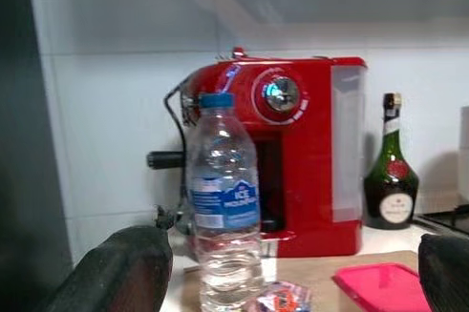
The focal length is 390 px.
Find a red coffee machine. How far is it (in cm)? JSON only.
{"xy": [299, 107], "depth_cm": 51.0}
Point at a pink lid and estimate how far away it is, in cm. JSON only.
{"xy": [386, 290], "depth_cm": 27.5}
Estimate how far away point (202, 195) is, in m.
0.33
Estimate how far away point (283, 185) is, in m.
0.54
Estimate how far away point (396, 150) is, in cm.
68.4
